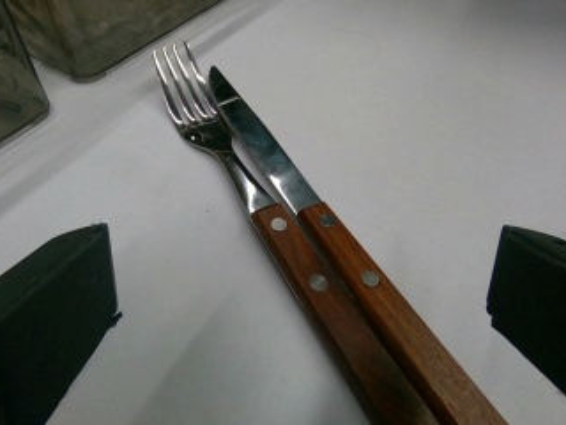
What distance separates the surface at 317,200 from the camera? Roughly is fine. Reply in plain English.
The surface at 317,200 sits about 157 millimetres away.
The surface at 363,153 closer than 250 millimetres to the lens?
Yes
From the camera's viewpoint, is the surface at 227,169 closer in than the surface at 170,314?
No
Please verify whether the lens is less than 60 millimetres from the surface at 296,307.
No
